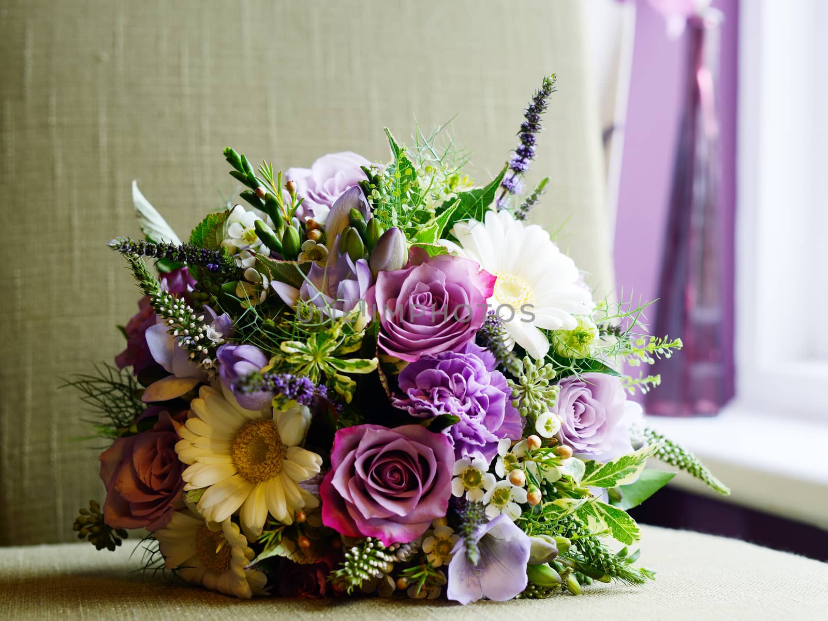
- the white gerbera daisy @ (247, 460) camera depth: 50.4 centimetres
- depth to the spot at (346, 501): 48.1 centimetres
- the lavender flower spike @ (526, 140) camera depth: 54.0 centimetres
